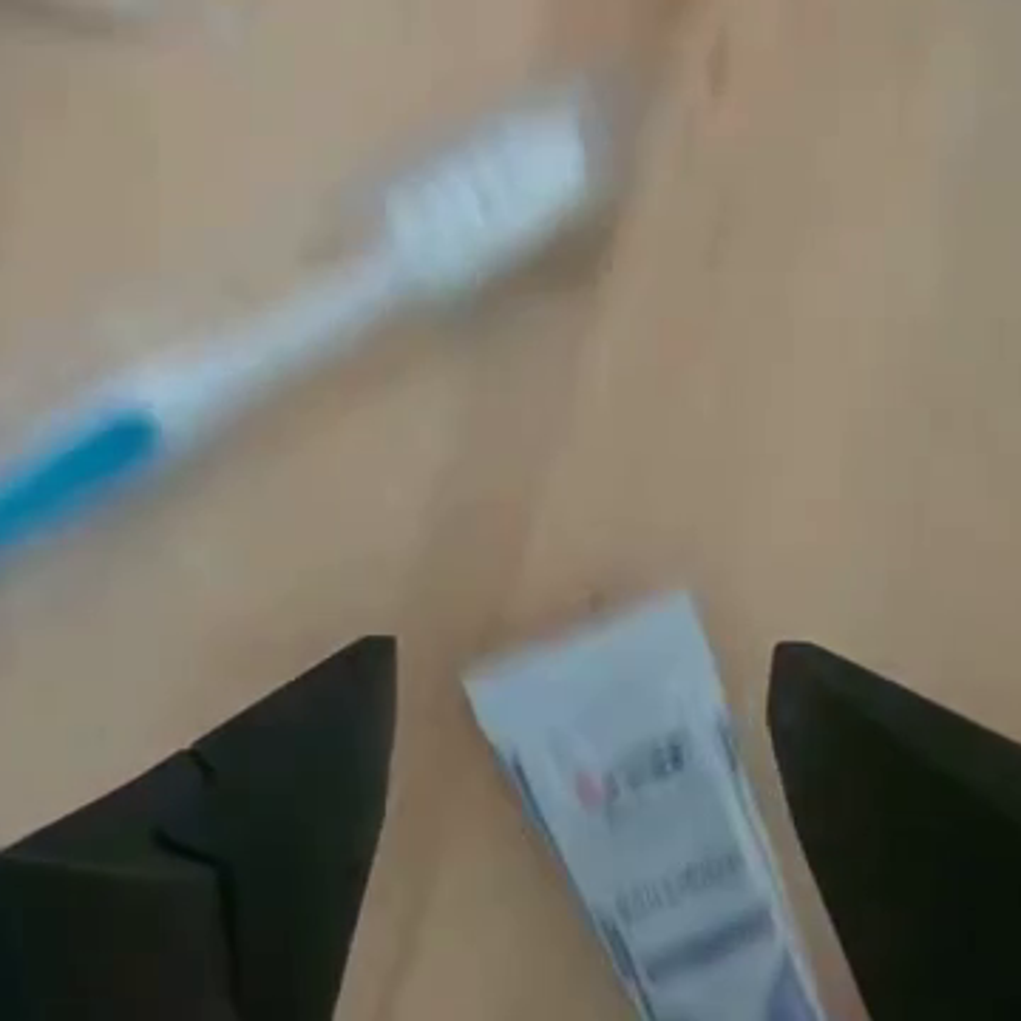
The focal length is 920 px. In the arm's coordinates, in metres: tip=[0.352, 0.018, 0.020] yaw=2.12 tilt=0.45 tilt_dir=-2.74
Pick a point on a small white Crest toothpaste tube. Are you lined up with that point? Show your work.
Small white Crest toothpaste tube: pixel (599, 710)
Going straight down, the gripper lands at: (572, 655)
Offset right in the picture: about 0.004 m
Offset up in the picture: about -0.008 m
Picture right, in the arm's axes = (cos(yaw), sin(yaw)) = (cos(2.12), sin(2.12)) = (-0.522, 0.853)
Picture up, in the arm's axes = (-sin(yaw), cos(yaw)) = (-0.853, -0.522)
Move = offset right * picture right + offset up * picture up = 0.004 * (-0.522, 0.853) + (-0.008) * (-0.853, -0.522) = (0.005, 0.008) m
New position = tip + move = (0.352, 0.018) + (0.005, 0.008) = (0.357, 0.026) m
Distance to move = sqrt(0.005^2 + 0.008^2) = 0.009 m
Lined up (within 0.02 m)? 0.009 < 0.02, so yes
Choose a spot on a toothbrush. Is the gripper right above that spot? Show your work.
Toothbrush: pixel (475, 214)
Going straight down, the gripper lands at: (572, 655)
Offset right in the picture: about -0.014 m
Offset up in the picture: about 0.065 m
Picture right, in the arm's axes = (cos(yaw), sin(yaw)) = (cos(2.12), sin(2.12)) = (-0.522, 0.853)
Picture up, in the arm's axes = (-sin(yaw), cos(yaw)) = (-0.853, -0.522)
Move = offset right * picture right + offset up * picture up = -0.014 * (-0.522, 0.853) + 0.065 * (-0.853, -0.522) = (-0.048, -0.046) m
New position = tip + move = (0.352, 0.018) + (-0.048, -0.046) = (0.304, -0.028) m
Distance to move = sqrt((-0.048)^2 + (-0.046)^2) = 0.066 m
Lined up (within 0.02 m)? 0.066 >= 0.02, so no
